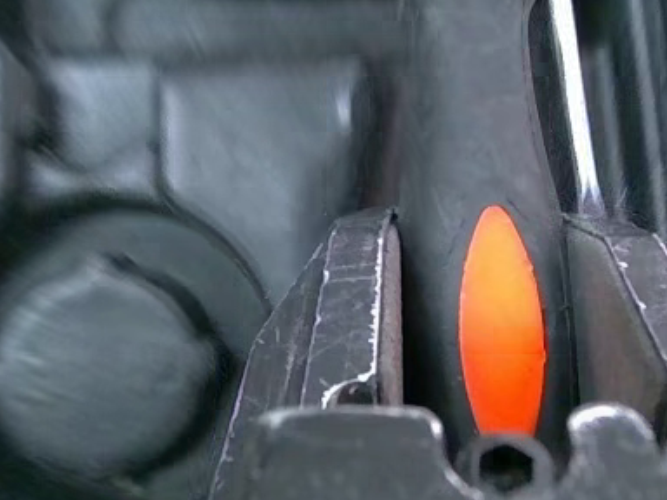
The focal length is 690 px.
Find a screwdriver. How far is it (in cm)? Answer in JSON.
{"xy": [485, 346], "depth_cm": 7.9}
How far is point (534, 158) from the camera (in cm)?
8.7
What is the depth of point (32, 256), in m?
0.11
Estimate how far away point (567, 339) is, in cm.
8.2
